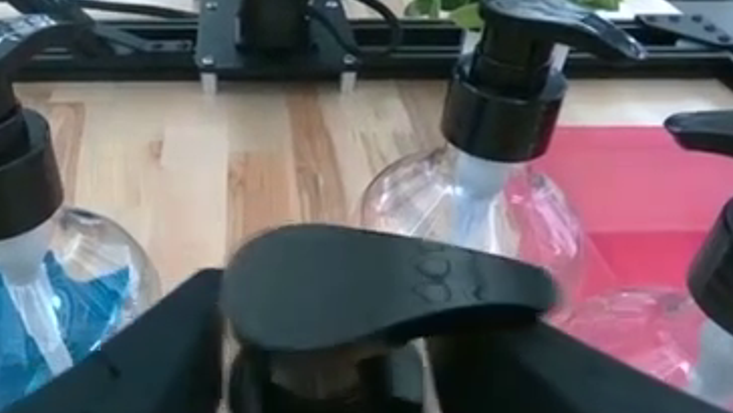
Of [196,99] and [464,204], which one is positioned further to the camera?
[196,99]

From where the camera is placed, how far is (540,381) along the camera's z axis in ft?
0.241

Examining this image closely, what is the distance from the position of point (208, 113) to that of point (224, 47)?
62mm

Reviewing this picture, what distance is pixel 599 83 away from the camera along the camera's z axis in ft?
1.859

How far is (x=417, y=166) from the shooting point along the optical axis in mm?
212

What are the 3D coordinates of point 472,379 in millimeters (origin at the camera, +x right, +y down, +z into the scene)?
(13, 23, 90)

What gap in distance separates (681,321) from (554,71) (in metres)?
0.071

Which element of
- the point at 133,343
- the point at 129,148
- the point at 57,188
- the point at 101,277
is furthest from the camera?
the point at 129,148

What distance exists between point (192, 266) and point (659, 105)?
39.1 centimetres

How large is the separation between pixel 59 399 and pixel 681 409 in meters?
0.060

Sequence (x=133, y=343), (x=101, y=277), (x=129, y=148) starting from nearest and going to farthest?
(x=133, y=343)
(x=101, y=277)
(x=129, y=148)

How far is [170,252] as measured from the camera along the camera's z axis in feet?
1.163

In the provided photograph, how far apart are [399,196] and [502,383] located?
13.2 centimetres

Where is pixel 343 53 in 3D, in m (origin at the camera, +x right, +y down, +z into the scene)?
(-0.019, -0.119, 0.507)

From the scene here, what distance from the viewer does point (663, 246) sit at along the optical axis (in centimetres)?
40.8

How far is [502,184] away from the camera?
0.198 m

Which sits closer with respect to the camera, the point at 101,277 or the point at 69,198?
the point at 101,277

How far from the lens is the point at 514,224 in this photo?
8.13 inches

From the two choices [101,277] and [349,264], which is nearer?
[349,264]

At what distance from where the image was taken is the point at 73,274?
0.545 ft

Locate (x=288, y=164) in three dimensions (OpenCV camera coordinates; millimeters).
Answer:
(-52, -28, 432)

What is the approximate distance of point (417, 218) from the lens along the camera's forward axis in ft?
0.677

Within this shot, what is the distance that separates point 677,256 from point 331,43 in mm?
279
